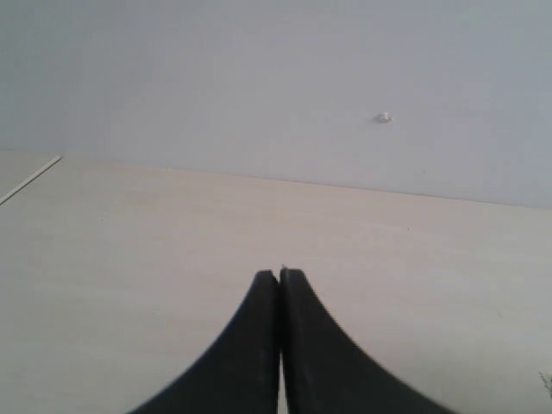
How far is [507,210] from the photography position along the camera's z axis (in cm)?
69.7

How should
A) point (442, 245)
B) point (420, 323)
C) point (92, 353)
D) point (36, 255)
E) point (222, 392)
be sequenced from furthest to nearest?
1. point (442, 245)
2. point (36, 255)
3. point (420, 323)
4. point (92, 353)
5. point (222, 392)

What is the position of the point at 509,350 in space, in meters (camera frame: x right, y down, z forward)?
(0.228, 0.158, 0.417)

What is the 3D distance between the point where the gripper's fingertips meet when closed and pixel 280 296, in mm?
22

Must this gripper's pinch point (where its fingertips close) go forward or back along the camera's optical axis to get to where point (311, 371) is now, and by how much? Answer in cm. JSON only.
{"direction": "back", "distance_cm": 5.0}

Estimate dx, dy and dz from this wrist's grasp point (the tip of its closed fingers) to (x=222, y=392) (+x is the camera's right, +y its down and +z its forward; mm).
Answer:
(-9, -1, -56)

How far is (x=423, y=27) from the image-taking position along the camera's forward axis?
58.4 cm

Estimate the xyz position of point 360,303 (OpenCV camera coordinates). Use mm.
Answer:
(93, 125, 461)

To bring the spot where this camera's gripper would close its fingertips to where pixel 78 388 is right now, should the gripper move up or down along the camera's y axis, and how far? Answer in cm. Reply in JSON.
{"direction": "down", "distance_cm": 12.8}

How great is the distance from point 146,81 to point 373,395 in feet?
2.16

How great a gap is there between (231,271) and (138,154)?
330 mm

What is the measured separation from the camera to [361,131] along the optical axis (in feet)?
2.19

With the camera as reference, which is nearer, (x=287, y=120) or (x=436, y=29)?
(x=436, y=29)

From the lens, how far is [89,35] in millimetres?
626

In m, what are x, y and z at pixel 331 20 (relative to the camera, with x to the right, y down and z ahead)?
(0.079, -0.231, 0.589)

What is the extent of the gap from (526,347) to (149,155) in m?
0.59

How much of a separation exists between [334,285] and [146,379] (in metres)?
0.22

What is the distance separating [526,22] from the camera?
0.57 m

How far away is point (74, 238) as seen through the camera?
526mm

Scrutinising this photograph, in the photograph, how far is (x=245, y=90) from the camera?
0.65 metres

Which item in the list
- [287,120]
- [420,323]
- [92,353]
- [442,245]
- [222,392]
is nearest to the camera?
[222,392]

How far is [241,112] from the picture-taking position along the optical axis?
669 mm

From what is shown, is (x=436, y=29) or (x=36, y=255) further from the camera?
(x=436, y=29)

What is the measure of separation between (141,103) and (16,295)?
1.134ft

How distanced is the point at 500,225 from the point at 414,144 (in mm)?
176

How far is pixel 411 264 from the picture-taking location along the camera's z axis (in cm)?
53.5

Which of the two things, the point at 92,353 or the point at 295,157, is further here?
the point at 295,157
